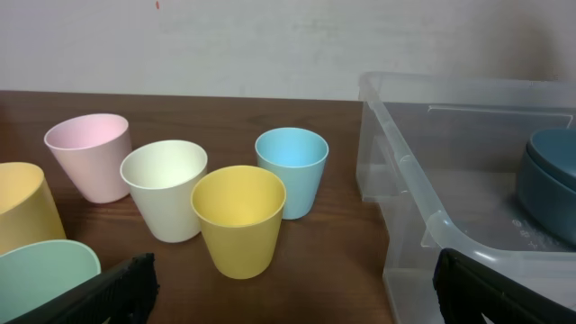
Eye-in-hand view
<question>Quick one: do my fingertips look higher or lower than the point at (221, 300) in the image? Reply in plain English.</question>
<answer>The fingertips are higher in the image.</answer>
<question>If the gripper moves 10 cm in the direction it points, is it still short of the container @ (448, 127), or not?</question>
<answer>Yep.</answer>
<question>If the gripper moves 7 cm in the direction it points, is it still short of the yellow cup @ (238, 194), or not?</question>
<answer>Yep.</answer>
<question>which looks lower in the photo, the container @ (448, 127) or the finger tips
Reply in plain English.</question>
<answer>The finger tips are lower in the photo.</answer>
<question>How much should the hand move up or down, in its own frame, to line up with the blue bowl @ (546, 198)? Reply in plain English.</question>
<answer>The up/down offset of the blue bowl @ (546, 198) from the tool axis, in gripper coordinates, is 9.7 cm down.</answer>
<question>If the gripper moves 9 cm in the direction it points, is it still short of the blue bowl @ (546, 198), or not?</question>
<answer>Yep.</answer>
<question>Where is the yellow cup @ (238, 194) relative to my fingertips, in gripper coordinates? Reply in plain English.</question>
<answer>It's 4.8 cm to the left, 7.8 cm down and 16.6 cm forward.</answer>
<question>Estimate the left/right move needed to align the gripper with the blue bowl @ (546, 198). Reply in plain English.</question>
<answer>Around 27.2 cm to the right.</answer>
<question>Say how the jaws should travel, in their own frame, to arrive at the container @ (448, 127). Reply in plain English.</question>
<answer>The hand-frame displacement from the fingertips to the container @ (448, 127) is 20.5 cm to the right, 5.2 cm down and 28.8 cm forward.</answer>
